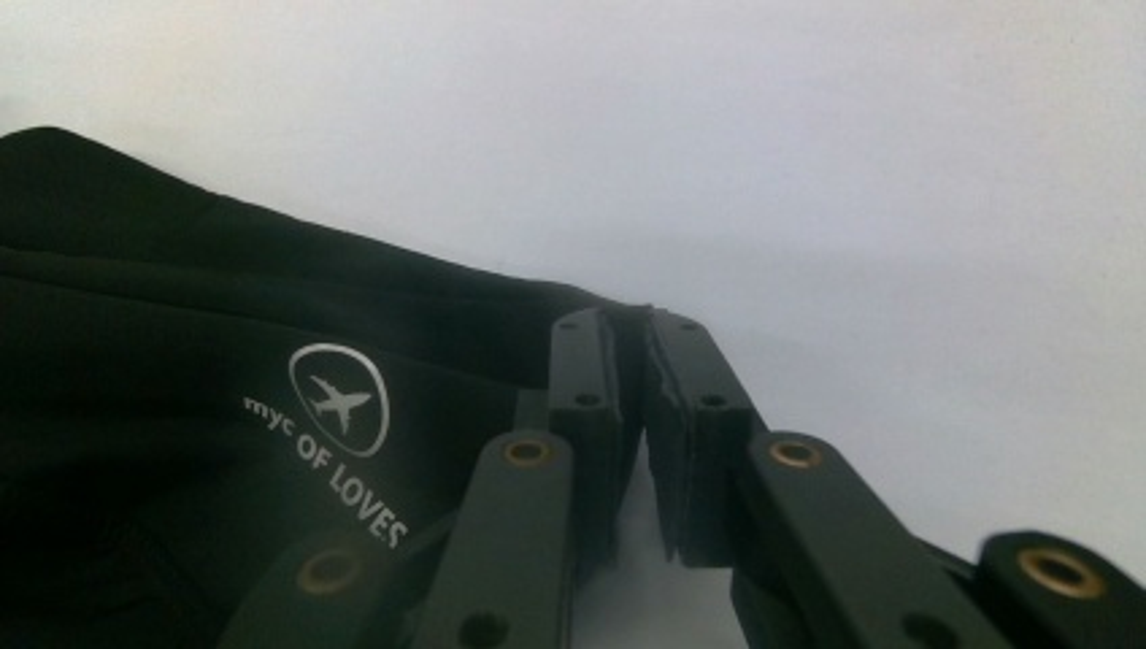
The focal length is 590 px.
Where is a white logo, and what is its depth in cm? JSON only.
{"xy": [347, 412], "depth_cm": 11.3}
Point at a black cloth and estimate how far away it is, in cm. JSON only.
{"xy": [263, 371], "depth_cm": 12.3}
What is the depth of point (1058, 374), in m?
0.13
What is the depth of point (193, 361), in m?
0.12
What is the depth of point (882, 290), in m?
0.14
